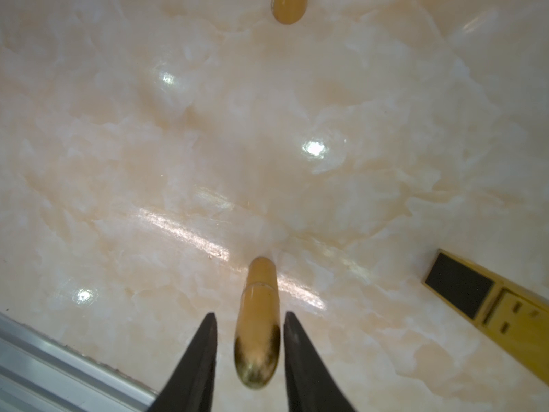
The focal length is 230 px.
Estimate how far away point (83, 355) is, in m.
0.17
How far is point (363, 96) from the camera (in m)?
0.13
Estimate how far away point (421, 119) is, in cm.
12.7
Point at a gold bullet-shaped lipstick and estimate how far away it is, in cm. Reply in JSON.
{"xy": [258, 321], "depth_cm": 8.8}
